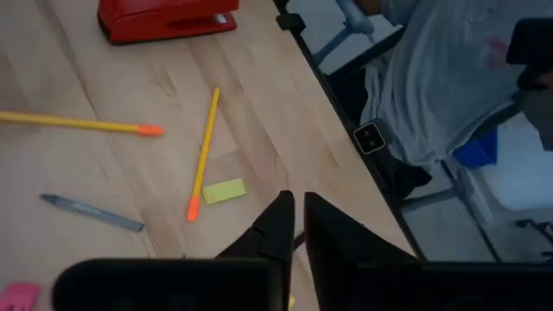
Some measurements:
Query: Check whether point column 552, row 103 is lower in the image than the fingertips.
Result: No.
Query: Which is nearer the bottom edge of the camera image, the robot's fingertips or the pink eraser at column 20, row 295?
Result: The pink eraser at column 20, row 295.
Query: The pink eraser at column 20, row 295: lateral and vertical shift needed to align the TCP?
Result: Left by 207 mm, down by 115 mm.
